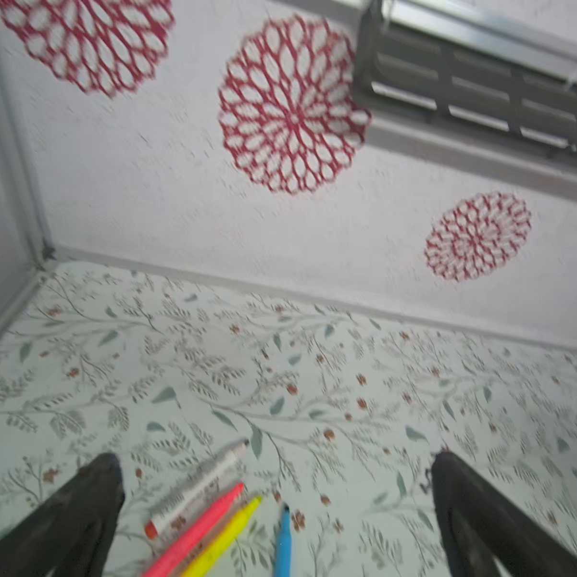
Prompt: In image pixels, stepping by dx = x of the blue pen located at (283,554) minus x of the pink pen located at (170,558) moves you which way, left or right?
Response: right

Prompt: To centre the pink pen located at (170,558) by extending the frame, which side should I extend, left or right?
Response: left

Prompt: To move the blue pen located at (283,554) onto the spot of the white pen located at (168,509) by the shortest path, which way does it go in the image, left or right?
Response: left

Prompt: Sliding the white pen located at (168,509) straight sideways out of the frame, which way is the longer trip, right or left?
Response: right

